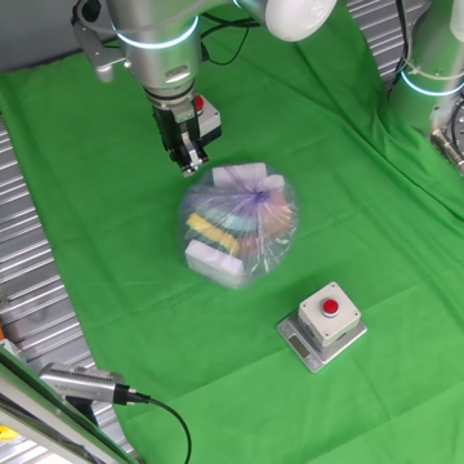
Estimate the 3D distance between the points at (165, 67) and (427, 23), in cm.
48.7
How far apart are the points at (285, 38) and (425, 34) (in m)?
0.430
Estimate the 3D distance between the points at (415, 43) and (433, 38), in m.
0.046
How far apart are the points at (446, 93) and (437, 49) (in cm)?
10.9
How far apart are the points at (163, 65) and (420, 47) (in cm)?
50.1
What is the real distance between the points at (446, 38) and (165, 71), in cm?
49.3
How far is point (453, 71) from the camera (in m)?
1.027
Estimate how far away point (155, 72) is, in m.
0.715
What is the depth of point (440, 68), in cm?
102.2
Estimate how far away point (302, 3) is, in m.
0.612
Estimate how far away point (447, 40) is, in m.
0.967
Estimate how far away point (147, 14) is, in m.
0.636
